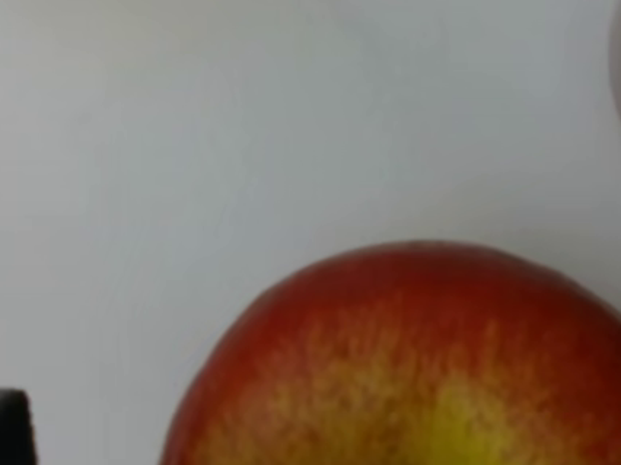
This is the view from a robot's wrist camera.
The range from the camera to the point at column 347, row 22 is 18.9 centimetres.
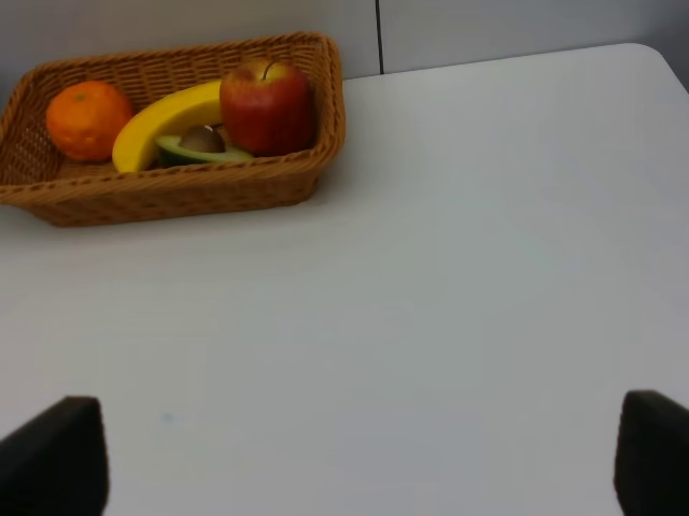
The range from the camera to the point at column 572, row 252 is 48.2 centimetres.
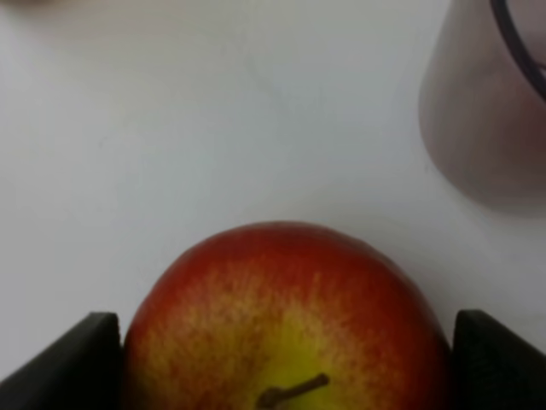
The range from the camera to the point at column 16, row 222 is 18.9 centimetres.
